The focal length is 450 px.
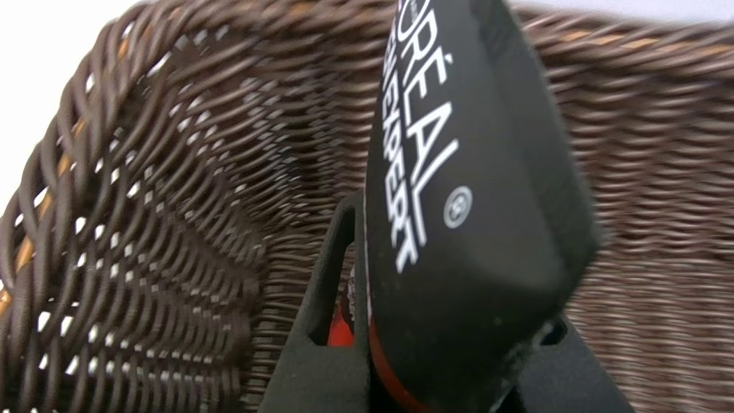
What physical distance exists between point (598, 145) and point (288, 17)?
11.9cm

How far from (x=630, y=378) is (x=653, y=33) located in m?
0.135

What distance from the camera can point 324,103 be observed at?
170mm

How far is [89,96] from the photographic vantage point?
0.434 feet

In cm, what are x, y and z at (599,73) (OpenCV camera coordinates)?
(7.4, -4.2, 14.1)

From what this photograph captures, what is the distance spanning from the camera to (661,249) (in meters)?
0.212

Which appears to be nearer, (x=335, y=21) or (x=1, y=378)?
(x=1, y=378)

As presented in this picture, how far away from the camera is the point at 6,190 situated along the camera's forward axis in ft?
0.768

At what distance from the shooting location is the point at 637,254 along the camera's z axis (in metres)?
0.214

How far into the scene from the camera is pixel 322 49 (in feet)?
0.498

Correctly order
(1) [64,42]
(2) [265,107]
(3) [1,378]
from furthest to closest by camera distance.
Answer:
(1) [64,42], (2) [265,107], (3) [1,378]

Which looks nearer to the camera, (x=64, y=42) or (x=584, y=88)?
(x=584, y=88)

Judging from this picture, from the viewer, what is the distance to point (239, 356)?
184 millimetres

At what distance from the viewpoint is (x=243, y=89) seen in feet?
0.543

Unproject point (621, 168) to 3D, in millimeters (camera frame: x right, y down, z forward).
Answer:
(101, -15, 176)

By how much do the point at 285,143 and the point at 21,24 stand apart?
0.239 m

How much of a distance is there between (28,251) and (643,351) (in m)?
0.222

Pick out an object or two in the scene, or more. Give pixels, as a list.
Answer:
- dark basket (182, 262)
